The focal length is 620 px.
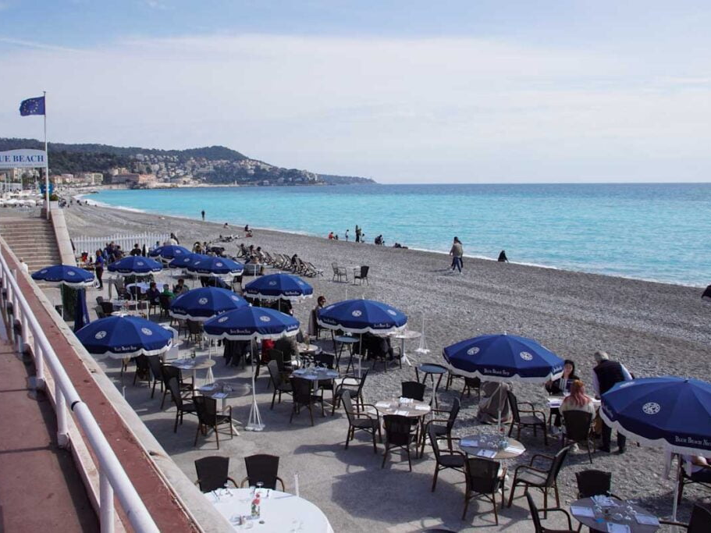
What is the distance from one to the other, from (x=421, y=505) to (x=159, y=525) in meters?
5.31

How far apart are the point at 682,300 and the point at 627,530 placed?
2139cm

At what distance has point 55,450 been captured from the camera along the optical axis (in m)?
3.56

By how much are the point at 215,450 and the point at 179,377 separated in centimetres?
239

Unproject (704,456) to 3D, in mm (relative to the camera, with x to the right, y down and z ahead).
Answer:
(3499, 1903, 6306)

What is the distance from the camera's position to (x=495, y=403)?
9.76 meters

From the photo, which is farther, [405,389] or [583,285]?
[583,285]

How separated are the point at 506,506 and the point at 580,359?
26.6 feet

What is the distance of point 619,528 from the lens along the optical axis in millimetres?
5832

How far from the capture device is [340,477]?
7.85 m

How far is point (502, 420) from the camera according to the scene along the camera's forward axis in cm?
969

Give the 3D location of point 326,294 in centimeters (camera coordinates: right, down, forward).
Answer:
(-106, 103, 2286)

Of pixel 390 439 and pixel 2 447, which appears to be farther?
pixel 390 439

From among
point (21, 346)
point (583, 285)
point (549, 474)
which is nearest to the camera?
point (21, 346)

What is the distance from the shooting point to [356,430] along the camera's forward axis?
9548 mm

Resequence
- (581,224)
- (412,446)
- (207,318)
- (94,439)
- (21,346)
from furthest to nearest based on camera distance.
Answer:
(581,224)
(207,318)
(412,446)
(21,346)
(94,439)

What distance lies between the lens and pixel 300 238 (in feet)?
177

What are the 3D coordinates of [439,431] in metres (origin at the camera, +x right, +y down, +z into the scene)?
(1.19, 2.34, 8.81)

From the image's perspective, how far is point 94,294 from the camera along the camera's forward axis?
20615 millimetres

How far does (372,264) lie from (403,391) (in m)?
23.7

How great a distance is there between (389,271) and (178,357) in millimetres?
18766

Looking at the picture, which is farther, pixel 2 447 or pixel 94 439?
pixel 2 447

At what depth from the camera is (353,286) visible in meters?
25.0
